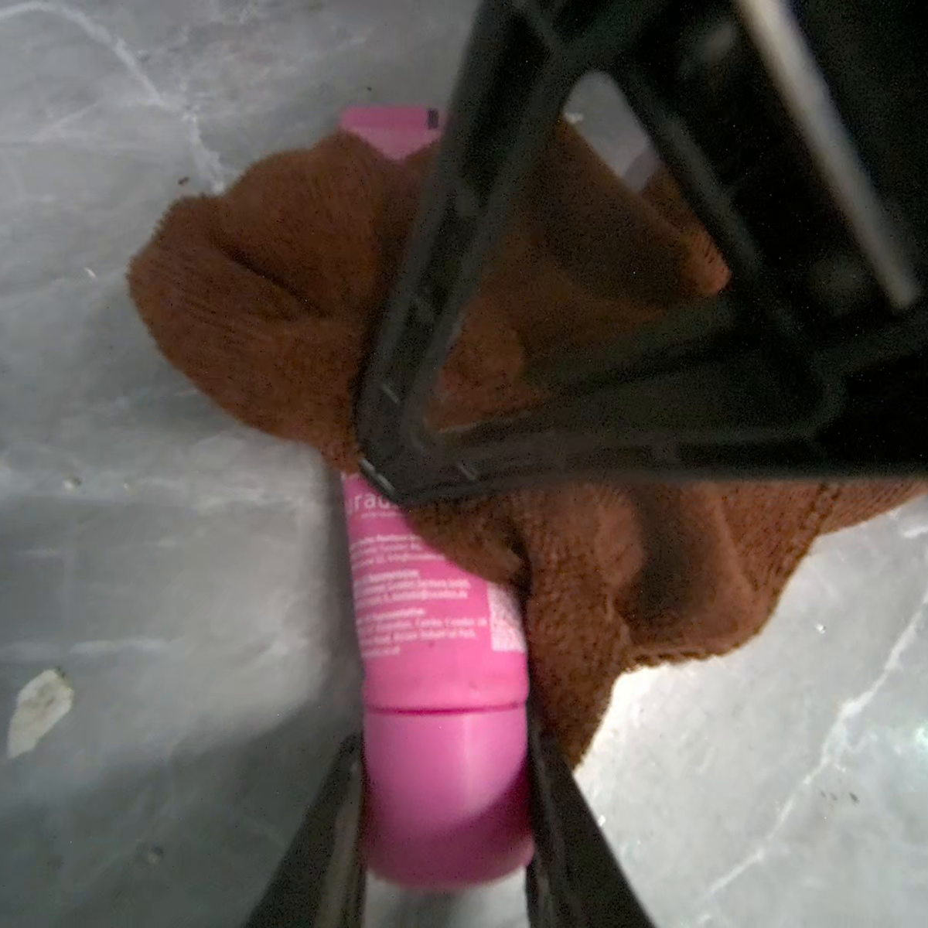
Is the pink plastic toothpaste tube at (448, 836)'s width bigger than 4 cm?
nope
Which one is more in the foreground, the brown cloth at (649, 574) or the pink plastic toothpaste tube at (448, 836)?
the pink plastic toothpaste tube
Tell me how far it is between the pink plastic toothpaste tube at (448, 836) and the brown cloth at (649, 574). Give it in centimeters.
6 cm
